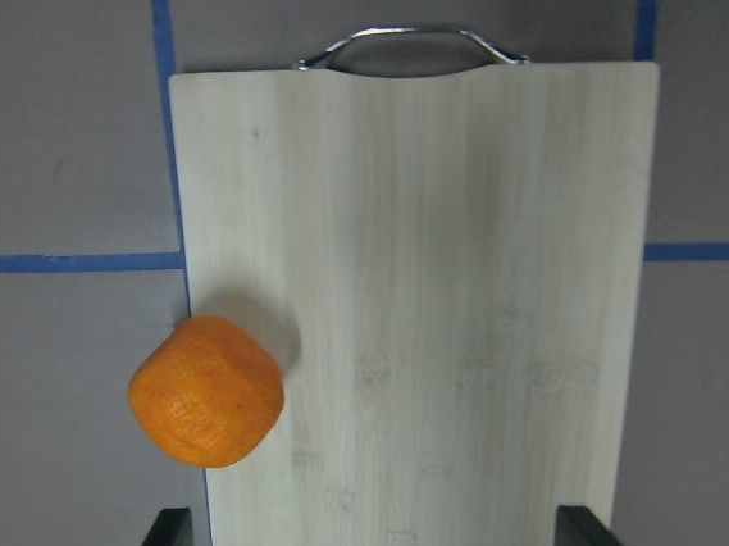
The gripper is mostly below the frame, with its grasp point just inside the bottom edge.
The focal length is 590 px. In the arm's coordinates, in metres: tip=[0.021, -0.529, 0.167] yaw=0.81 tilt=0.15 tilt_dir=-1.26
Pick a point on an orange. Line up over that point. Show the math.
Orange: pixel (206, 397)
Going straight down, the gripper lands at: (369, 334)
Error right in the image ≈ -0.075 m
Error up in the image ≈ -0.011 m
Image right, in the arm's axes = (cos(yaw), sin(yaw)) = (cos(0.81), sin(0.81)) = (0.689, 0.724)
Image up, in the arm's axes = (-sin(yaw), cos(yaw)) = (-0.724, 0.689)
Move = error right * image right + error up * image up = -0.075 * (0.689, 0.724) + (-0.011) * (-0.724, 0.689) = (-0.044, -0.062) m
New position = tip + move = (0.021, -0.529) + (-0.044, -0.062) = (-0.023, -0.591) m
Distance to move = sqrt((-0.044)^2 + (-0.062)^2) = 0.076 m
Lined up to begin with (within 0.02 m)? 0.076 >= 0.02, so no
